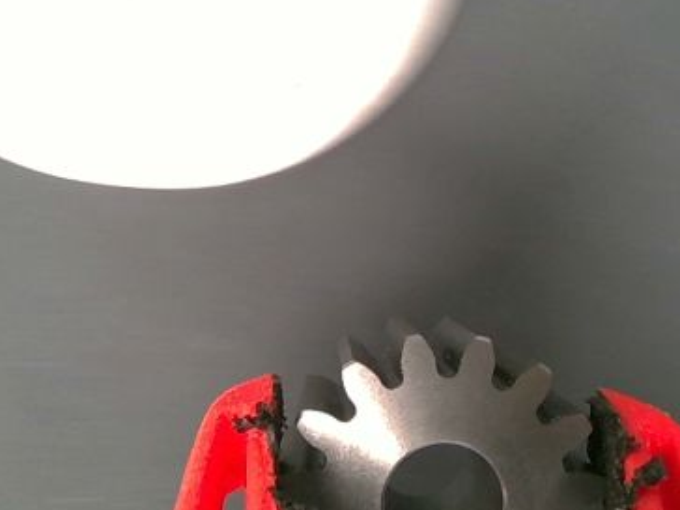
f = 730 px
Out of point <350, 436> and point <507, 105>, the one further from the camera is point <507, 105>.
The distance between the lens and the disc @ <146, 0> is 0.16 meters.
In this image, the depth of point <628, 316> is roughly 0.17 meters.
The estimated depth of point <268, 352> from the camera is 0.17 meters.
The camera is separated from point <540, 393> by 0.09 meters.
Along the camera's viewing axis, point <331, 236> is 0.17 meters out.
